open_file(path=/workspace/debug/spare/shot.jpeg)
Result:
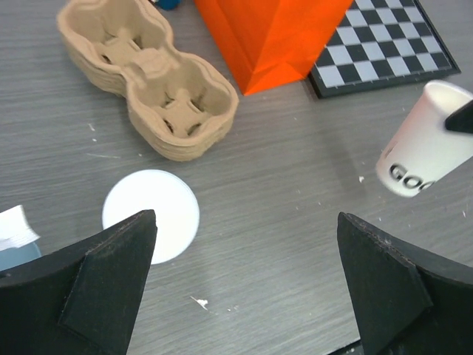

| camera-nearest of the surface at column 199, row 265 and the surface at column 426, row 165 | surface at column 426, row 165 |
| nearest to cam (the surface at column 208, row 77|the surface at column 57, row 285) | surface at column 57, row 285 |
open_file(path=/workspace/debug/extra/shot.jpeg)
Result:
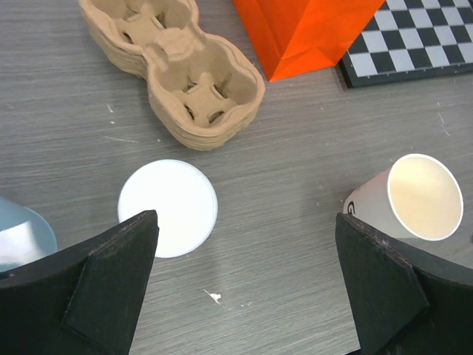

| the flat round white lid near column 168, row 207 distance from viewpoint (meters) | 0.303 |
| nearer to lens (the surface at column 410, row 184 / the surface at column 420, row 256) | surface at column 420, row 256 |
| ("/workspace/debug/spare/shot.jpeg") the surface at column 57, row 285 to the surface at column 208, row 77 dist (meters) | 0.319 |
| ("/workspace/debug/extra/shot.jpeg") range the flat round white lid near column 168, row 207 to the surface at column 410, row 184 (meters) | 0.254 |
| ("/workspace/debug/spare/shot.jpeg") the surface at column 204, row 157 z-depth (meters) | 0.414 |
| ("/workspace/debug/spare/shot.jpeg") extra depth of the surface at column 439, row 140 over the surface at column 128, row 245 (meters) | 0.179 |
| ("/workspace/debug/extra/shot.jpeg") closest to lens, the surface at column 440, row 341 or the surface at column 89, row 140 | surface at column 440, row 341 |
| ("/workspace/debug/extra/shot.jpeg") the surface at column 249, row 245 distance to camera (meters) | 0.369 |
